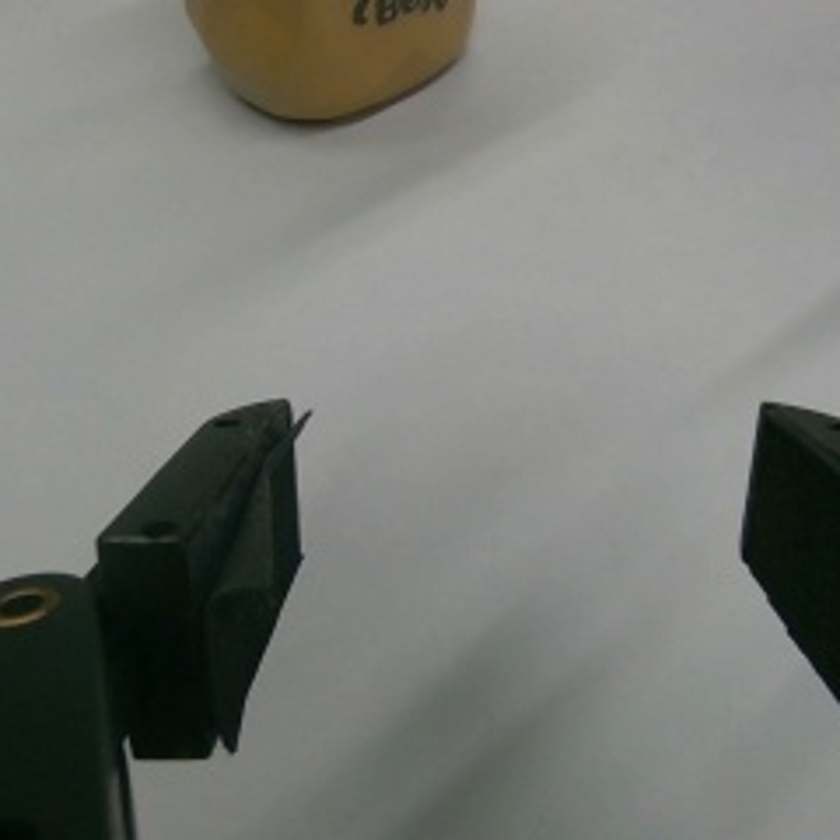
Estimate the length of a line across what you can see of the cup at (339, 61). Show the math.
Actual span ~ 7.0 cm
Edges: (215, 61), (456, 61)
Span in the image = 456 - 215 = 241 px
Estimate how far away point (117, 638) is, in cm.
6.8
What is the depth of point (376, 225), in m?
0.20
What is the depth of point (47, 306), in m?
0.18
